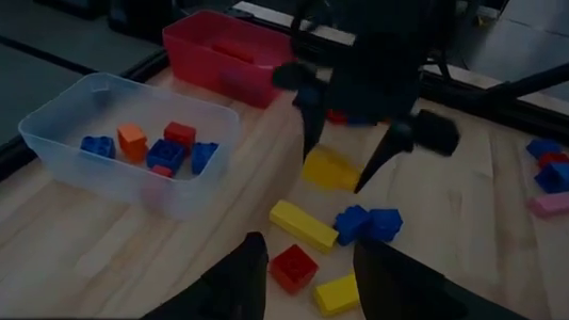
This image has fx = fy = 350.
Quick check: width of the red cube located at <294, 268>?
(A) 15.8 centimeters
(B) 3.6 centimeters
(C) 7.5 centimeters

(B)

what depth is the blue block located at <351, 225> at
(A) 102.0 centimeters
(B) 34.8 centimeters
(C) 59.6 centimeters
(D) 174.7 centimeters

(B)

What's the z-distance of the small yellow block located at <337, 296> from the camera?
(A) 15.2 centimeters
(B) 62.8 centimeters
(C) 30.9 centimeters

(C)

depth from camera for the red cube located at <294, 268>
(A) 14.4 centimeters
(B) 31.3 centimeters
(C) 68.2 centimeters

(B)

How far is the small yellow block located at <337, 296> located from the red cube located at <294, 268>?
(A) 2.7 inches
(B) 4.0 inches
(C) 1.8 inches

(C)

